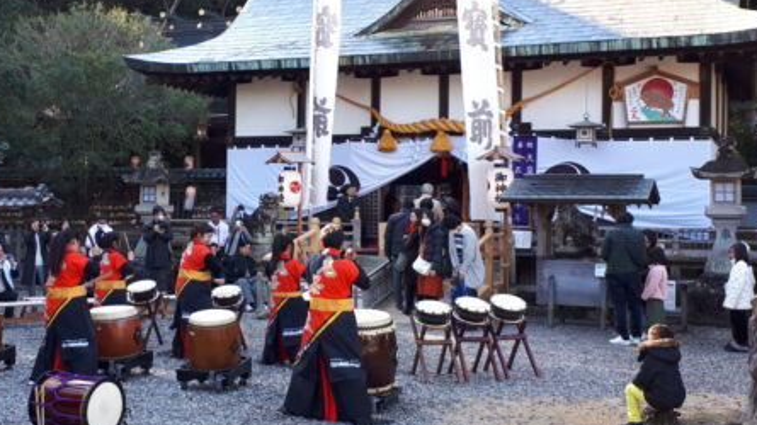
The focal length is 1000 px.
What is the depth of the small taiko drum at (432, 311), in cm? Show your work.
Opposite edges: (413, 312), (451, 313)
Real size ≈ 36.1 cm
Apparent size = sqrt((451 - 413)^2 + (313 - 312)^2) = 38 px
Depth = focal length * real size / apparent size = 1000 * 36.1 / 38 = 950.0 cm
